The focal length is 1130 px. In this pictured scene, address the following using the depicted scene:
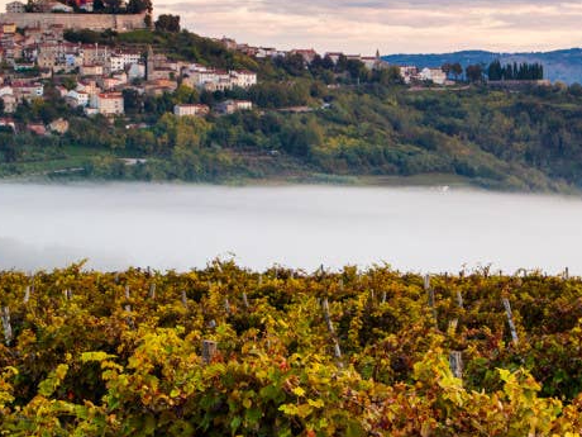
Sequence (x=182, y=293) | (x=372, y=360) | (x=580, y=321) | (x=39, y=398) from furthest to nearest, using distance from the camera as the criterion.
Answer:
(x=182, y=293) → (x=580, y=321) → (x=372, y=360) → (x=39, y=398)

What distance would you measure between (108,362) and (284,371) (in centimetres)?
241

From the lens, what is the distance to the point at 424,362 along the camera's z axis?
268 inches

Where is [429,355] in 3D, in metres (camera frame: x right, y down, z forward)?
(0.90, 0.88, 7.36)

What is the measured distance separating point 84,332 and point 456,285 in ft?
44.0

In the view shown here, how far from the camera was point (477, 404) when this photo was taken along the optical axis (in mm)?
6405

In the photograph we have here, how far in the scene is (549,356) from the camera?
12.3 meters

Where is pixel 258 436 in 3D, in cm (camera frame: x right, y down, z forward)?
(-20, 134, 714)

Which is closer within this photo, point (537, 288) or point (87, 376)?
point (87, 376)

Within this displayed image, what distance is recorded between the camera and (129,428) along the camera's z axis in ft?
24.5

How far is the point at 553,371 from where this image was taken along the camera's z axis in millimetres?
12127

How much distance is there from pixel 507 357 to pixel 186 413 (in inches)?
252

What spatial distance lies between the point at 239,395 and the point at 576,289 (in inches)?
705

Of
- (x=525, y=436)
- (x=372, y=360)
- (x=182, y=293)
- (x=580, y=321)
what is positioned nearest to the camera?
(x=525, y=436)

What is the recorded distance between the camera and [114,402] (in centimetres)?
753

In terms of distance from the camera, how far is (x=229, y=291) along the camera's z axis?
24210mm

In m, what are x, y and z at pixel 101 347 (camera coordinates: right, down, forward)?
(-2.27, 1.55, 13.89)

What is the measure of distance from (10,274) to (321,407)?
26336mm

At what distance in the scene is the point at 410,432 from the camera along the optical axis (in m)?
6.44

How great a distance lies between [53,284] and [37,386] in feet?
44.7

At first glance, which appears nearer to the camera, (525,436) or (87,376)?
(525,436)

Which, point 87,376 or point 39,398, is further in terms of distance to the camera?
point 87,376

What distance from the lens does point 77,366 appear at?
1279 centimetres
